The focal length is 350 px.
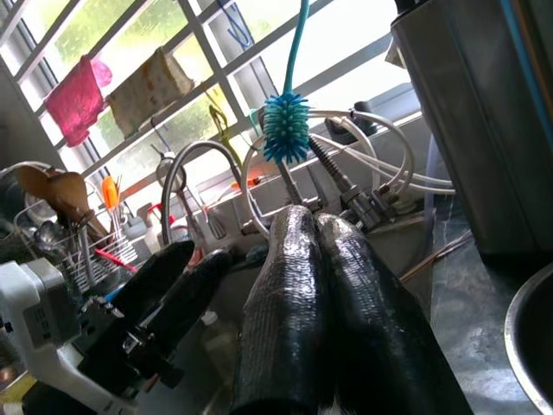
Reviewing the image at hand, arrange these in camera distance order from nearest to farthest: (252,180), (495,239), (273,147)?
(495,239) < (273,147) < (252,180)

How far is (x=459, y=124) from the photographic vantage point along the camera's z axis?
0.918 feet

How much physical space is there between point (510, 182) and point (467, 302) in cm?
10.4

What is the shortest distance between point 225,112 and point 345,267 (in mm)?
675

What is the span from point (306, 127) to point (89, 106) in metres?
0.671

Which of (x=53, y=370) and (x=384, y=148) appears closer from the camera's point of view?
(x=53, y=370)

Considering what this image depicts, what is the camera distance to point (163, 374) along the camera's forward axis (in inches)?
9.30

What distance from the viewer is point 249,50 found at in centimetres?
63.0

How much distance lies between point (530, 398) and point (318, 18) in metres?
0.572

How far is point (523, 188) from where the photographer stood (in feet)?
0.871

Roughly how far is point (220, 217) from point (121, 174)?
1.130ft

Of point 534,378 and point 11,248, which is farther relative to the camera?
point 11,248

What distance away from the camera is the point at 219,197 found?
799 mm

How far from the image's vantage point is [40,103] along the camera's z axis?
3.160 feet

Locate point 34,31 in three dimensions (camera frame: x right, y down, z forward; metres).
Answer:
(-0.653, -0.463, 0.914)

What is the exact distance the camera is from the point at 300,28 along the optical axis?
0.467m

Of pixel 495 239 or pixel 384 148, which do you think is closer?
pixel 495 239

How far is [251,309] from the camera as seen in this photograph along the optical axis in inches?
2.42

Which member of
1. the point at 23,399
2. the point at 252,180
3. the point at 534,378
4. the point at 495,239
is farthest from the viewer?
the point at 252,180

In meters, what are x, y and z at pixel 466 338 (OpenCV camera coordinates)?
(0.139, 0.099, 0.245)

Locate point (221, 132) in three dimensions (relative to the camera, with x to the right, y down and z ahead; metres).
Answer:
(-0.111, -0.144, 0.699)

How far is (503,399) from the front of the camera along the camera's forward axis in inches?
7.58

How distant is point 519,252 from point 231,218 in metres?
0.550
